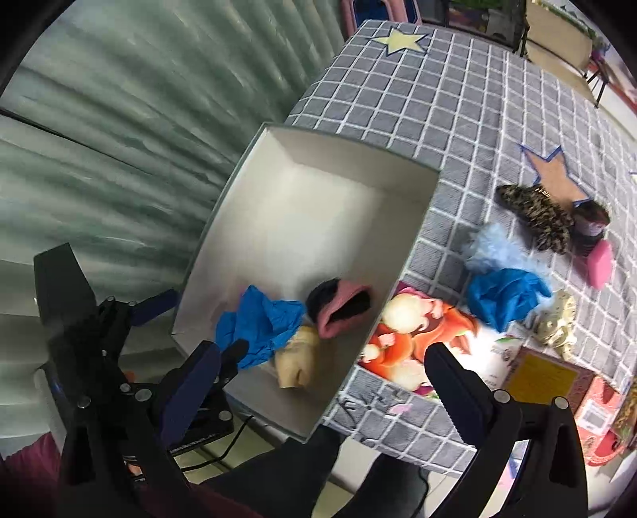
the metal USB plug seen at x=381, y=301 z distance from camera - no metal USB plug in view
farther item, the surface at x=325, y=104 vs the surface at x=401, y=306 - the surface at x=325, y=104
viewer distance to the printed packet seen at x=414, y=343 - 21 centimeters
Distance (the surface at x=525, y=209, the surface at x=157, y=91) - 76 centimeters
